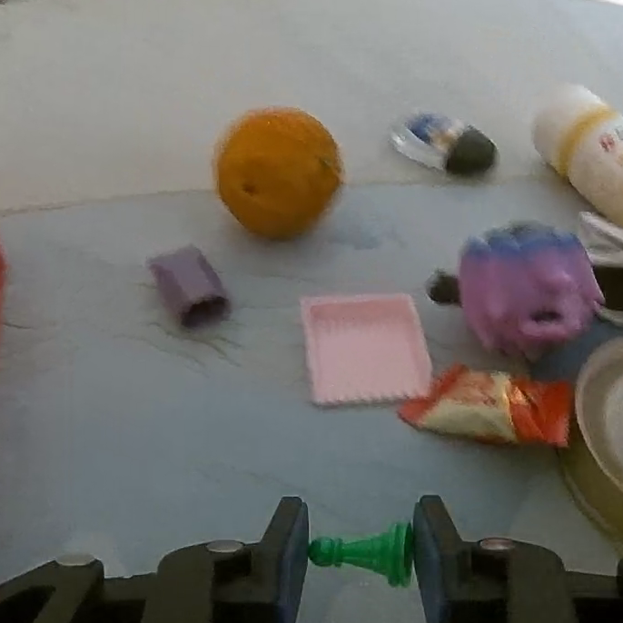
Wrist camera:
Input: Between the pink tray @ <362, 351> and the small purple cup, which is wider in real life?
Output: the pink tray
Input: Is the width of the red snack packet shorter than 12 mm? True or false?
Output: false
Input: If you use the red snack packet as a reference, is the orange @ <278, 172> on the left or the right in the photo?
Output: left
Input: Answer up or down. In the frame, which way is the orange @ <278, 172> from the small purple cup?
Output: up
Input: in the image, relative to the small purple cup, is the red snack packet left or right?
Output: right
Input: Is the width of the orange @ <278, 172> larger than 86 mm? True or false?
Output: false
